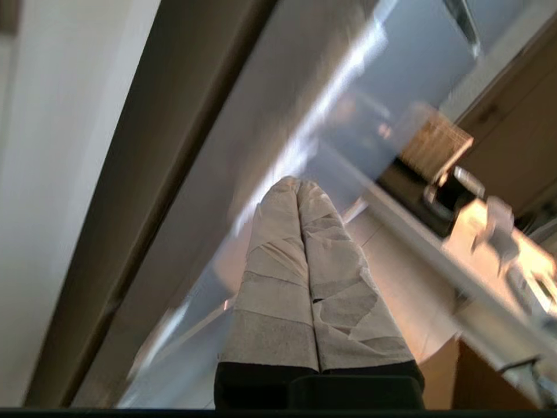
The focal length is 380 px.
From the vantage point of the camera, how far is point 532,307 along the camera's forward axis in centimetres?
82.3

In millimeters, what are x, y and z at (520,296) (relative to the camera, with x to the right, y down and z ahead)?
(530, 192, 860)

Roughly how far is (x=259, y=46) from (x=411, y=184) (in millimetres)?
890

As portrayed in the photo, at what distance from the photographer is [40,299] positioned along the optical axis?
27.6 cm

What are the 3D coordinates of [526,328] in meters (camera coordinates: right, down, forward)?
(0.507, 0.245, 0.801)

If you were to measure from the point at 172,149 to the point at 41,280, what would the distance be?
0.484 feet

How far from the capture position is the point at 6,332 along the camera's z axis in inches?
10.75

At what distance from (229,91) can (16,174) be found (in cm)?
11.2

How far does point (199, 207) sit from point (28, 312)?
17.0 centimetres

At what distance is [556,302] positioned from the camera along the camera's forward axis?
857 millimetres

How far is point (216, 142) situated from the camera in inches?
8.10

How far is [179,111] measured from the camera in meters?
0.199

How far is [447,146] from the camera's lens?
3.386ft

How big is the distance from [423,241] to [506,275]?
0.733ft

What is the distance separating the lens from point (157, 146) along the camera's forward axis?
0.699 feet

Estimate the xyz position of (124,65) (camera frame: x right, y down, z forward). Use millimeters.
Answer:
(-77, -72, 187)

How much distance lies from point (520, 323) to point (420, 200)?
1.084 feet

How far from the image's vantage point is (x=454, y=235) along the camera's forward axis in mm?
908
